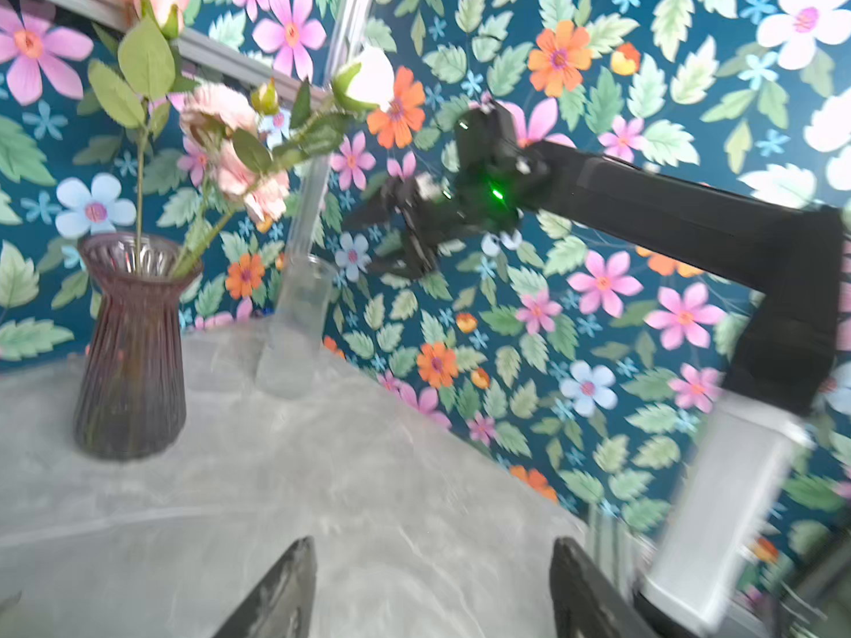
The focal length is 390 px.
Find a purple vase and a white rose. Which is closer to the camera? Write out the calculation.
Purple vase: at (131, 414), depth ≈ 40.9 cm
White rose: at (365, 80), depth ≈ 36.4 cm
Compare the depths: 36.4 < 40.9
Closer: white rose
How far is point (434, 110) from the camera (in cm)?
65.9
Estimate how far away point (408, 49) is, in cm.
65.6
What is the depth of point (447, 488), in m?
0.584
